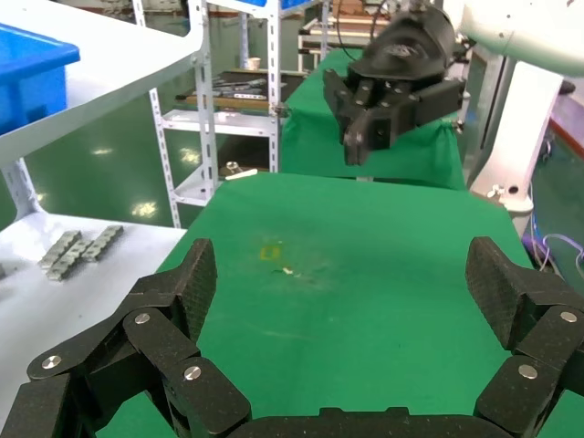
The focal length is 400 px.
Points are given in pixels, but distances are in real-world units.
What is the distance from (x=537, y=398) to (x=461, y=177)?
1.251 m

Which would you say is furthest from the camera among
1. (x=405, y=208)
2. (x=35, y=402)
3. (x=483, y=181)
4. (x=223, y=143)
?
(x=223, y=143)

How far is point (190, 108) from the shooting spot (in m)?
1.563

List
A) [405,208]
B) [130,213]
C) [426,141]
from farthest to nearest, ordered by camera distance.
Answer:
[130,213], [426,141], [405,208]

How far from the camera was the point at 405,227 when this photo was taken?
0.707 meters

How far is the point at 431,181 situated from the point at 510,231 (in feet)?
1.997

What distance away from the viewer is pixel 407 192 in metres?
0.804

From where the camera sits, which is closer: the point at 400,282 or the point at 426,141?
the point at 400,282

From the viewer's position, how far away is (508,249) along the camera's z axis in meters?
0.660

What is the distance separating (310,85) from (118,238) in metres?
0.942

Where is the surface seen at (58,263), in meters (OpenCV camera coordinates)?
(-0.416, 0.080, 0.728)

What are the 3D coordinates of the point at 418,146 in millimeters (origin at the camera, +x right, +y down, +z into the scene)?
(413, -236, 1274)

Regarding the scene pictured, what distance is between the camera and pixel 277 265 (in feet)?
2.024

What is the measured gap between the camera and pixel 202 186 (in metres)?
1.671

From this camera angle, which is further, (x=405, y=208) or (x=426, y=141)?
(x=426, y=141)

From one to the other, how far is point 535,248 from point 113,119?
322.0cm

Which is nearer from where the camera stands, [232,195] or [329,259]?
[329,259]

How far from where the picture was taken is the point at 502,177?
1.734 metres

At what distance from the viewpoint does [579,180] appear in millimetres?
2749

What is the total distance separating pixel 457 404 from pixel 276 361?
0.210m

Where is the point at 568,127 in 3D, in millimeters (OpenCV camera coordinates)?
(2359, -784, 3256)

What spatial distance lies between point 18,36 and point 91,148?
282.6 centimetres

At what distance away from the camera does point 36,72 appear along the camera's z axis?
34.6 cm
